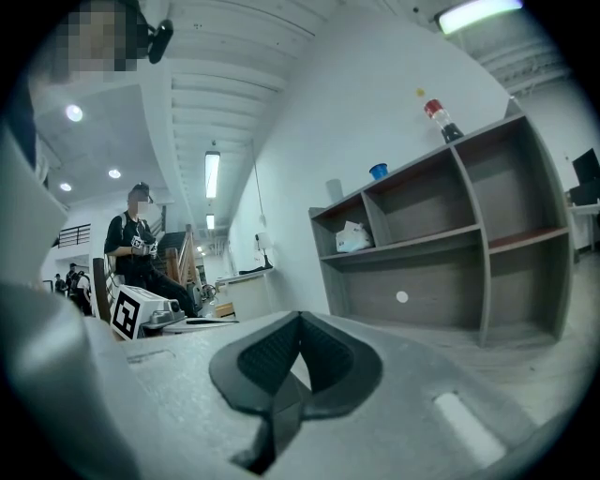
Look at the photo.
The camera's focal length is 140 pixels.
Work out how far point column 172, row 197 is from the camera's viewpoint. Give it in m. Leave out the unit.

2.177

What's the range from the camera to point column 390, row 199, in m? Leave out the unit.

0.497

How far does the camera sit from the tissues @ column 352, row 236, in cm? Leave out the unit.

57.2

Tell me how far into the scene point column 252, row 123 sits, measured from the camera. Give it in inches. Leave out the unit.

61.4

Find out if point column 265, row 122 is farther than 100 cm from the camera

Yes

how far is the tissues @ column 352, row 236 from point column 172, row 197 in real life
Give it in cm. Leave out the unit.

333.6

